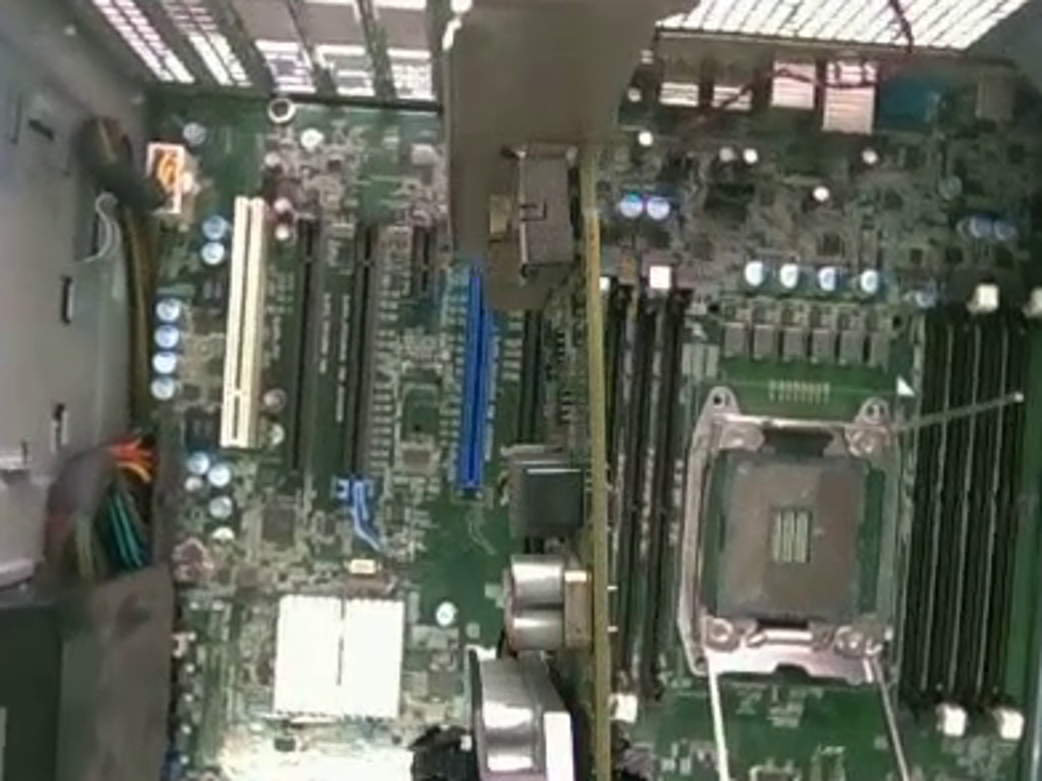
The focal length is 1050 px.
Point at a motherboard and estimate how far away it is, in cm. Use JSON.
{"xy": [827, 307], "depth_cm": 37.5}
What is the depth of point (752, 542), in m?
0.375
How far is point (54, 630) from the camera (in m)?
0.259
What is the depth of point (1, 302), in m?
0.273
